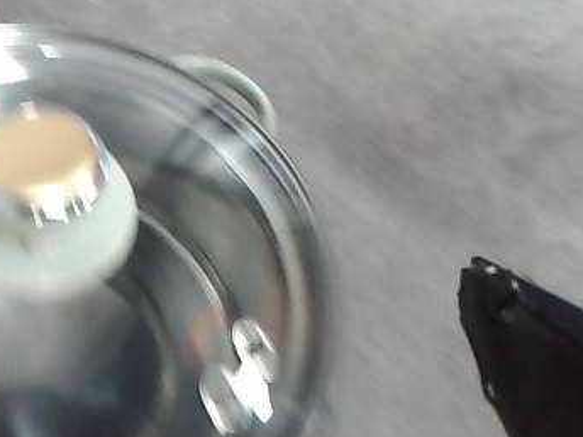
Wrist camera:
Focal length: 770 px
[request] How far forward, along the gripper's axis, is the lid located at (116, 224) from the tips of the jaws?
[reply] Around 13.3 cm forward.
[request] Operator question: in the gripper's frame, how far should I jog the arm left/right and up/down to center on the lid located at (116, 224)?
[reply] In the gripper's own frame, pointing the fingers straight at the lid located at (116, 224) calls for a shift of 3.2 cm left and 5.7 cm down.
